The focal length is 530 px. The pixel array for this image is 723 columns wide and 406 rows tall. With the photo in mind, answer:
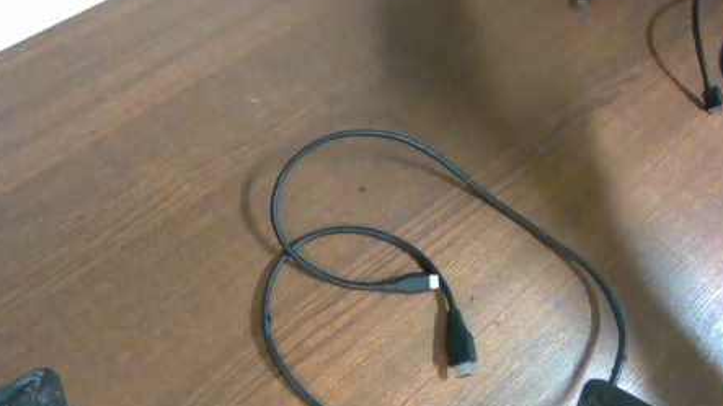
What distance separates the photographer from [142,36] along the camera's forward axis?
52.3cm

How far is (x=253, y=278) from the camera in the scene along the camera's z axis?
0.418 meters

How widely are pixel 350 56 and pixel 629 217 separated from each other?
305 mm

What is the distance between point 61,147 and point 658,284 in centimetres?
53.0

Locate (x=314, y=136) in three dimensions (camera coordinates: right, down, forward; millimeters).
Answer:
(-44, -62, 490)

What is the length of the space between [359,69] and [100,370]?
1.172ft

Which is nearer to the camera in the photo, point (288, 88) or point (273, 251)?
point (273, 251)

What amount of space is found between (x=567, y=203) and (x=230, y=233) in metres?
0.299

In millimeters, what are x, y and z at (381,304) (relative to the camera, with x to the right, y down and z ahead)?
(15, 80, 421)

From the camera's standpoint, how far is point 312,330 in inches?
15.90

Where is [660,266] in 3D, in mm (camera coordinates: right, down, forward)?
(257, 55, 469)

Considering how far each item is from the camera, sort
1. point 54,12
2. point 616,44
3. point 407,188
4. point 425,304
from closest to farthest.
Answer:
point 425,304
point 407,188
point 54,12
point 616,44

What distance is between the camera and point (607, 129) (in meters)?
0.535

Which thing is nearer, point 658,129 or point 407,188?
point 407,188

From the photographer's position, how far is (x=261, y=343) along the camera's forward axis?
39.4 centimetres

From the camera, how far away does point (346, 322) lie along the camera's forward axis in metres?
0.411

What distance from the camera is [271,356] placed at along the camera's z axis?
39.0cm

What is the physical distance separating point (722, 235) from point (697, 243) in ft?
0.090

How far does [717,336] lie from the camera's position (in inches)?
17.46

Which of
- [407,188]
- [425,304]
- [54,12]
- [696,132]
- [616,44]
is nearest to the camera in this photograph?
[425,304]

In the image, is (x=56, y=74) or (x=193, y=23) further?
(x=193, y=23)

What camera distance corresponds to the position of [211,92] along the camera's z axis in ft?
1.641

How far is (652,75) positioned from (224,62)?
0.445 meters
